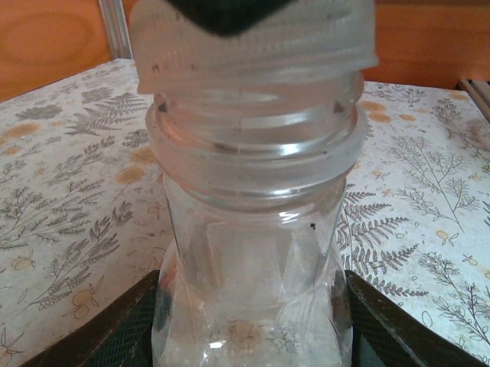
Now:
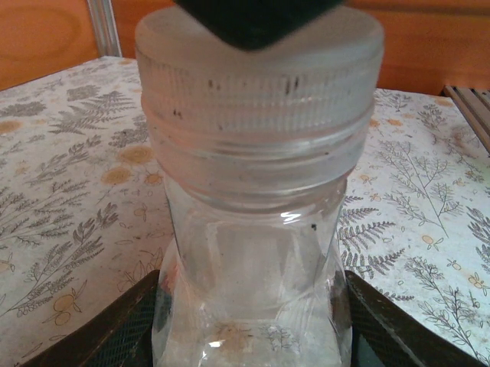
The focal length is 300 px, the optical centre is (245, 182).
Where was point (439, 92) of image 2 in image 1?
[454, 85]
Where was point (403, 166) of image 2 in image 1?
[416, 161]
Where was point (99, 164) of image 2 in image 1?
[114, 163]
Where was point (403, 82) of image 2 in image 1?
[416, 77]
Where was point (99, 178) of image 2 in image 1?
[113, 177]
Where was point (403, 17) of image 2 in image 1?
[415, 10]
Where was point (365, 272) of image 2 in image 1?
[378, 268]
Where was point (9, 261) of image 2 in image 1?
[30, 257]
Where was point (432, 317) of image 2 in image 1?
[448, 313]
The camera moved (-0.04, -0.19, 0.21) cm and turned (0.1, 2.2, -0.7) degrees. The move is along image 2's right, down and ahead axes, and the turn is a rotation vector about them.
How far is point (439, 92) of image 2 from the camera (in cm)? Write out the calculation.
In image 1: (454, 85)
Lens distortion: small
Without the rotation = (454, 85) rotated by (-0.1, -2.2, 0.7) degrees = (438, 90)
Disparity in y = 90 − 92 = -2 px, too small to triangulate
Depth by eye ≈ 56.0 cm
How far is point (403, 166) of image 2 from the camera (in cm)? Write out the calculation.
In image 1: (416, 161)
Lens distortion: small
Without the rotation = (416, 161) rotated by (-0.1, -2.2, 0.7) degrees = (401, 164)
Disparity in x = 401 − 403 = -2 px, too small to triangulate
Depth by eye ≈ 32.4 cm
